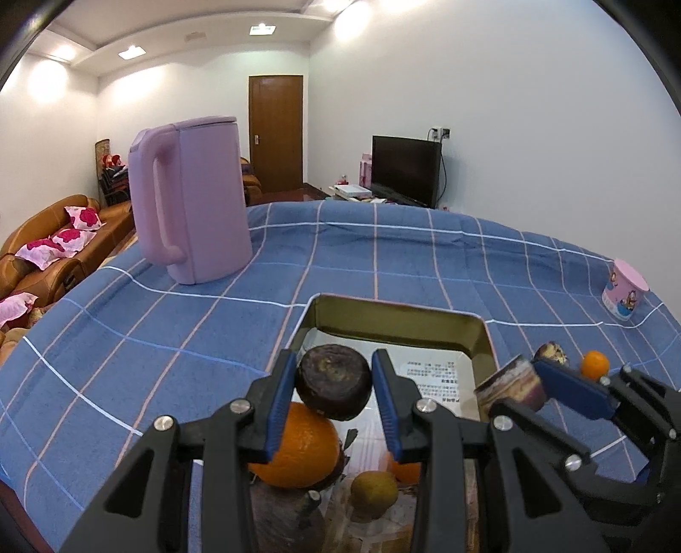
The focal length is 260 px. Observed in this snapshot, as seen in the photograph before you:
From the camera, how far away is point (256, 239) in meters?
0.413

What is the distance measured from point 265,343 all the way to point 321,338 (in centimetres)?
5.1

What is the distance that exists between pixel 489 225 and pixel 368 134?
90.15 inches

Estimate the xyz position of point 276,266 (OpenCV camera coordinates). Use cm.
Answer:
(-7.8, -3.4, 35.2)

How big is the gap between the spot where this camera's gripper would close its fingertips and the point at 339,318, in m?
0.102

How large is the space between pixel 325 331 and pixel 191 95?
14.328 feet

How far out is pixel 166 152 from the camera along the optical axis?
0.703 feet

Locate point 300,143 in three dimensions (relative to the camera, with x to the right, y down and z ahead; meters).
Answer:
(-0.542, -2.460, 3.809)

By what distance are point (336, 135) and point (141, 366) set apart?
130.01 inches

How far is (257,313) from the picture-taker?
0.265 meters

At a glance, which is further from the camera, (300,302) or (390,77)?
(390,77)

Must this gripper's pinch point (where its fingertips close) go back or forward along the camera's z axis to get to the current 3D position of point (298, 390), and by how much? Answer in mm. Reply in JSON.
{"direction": "back", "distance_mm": 21}

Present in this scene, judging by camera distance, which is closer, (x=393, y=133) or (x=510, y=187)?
(x=510, y=187)

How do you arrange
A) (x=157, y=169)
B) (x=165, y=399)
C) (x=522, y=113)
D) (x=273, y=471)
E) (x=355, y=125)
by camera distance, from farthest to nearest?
(x=355, y=125) → (x=522, y=113) → (x=157, y=169) → (x=165, y=399) → (x=273, y=471)

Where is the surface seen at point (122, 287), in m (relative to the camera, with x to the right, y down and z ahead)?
(-0.292, -0.005, 0.273)

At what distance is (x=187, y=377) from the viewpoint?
18.4 cm

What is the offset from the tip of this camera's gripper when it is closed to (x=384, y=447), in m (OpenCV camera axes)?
(0.035, 0.070, 0.019)

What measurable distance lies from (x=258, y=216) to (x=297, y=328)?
0.302 metres

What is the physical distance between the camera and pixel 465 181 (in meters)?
1.340

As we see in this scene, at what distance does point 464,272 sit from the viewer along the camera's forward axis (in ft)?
1.132

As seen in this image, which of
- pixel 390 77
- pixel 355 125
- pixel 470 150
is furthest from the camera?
pixel 355 125

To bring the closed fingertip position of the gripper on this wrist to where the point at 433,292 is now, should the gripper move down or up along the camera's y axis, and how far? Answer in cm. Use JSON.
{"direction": "up", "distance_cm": 3.2}

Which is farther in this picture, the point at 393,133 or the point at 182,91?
the point at 182,91

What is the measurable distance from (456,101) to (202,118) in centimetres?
163.6

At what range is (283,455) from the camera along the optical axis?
92 millimetres

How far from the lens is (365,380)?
0.354ft

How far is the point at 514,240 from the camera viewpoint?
35.5cm
